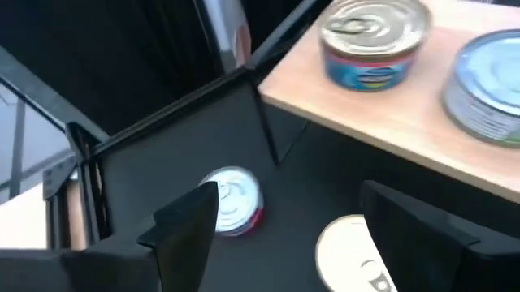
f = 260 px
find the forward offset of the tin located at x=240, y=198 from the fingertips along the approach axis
19.2 centimeters.
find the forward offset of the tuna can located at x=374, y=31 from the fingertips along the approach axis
13.3 centimeters.
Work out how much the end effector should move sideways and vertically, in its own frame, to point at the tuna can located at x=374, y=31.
Right by 8.0 centimeters, up by 7.3 centimeters.
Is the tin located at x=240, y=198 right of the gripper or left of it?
Left.
